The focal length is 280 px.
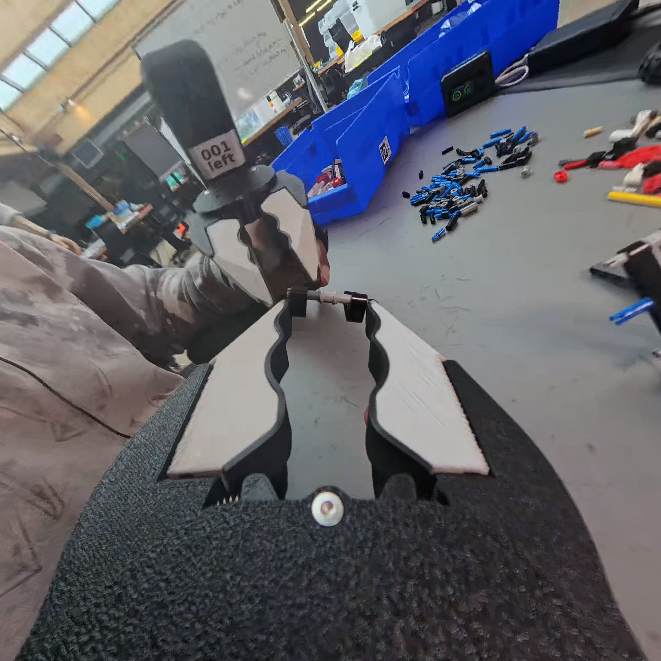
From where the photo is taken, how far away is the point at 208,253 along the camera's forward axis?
0.189 meters

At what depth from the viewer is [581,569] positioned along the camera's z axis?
0.156 ft

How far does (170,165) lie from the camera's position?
198.9cm

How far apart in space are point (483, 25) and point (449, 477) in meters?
0.701

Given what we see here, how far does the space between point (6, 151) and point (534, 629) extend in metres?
7.423

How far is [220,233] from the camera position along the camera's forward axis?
20.0cm

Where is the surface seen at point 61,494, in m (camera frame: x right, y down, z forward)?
(-0.171, 0.104, 0.177)

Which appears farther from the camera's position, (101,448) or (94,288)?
(94,288)

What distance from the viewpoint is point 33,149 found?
470.4 centimetres

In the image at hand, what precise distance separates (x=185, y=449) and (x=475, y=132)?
1.703 feet

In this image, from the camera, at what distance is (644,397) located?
0.428ft

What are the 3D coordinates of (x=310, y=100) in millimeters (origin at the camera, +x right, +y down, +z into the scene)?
(-224, -2560, 3089)

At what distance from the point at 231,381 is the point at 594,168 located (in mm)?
338

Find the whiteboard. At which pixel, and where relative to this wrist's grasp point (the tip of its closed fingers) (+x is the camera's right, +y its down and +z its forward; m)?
(247, 39), offset (-0.548, -1.893, 1.667)

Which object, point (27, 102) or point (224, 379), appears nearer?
point (224, 379)

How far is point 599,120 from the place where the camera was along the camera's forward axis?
10.85 inches

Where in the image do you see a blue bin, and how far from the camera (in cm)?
(371, 157), 43.2 cm

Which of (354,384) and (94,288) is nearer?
(354,384)

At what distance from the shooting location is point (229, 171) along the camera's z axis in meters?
0.243
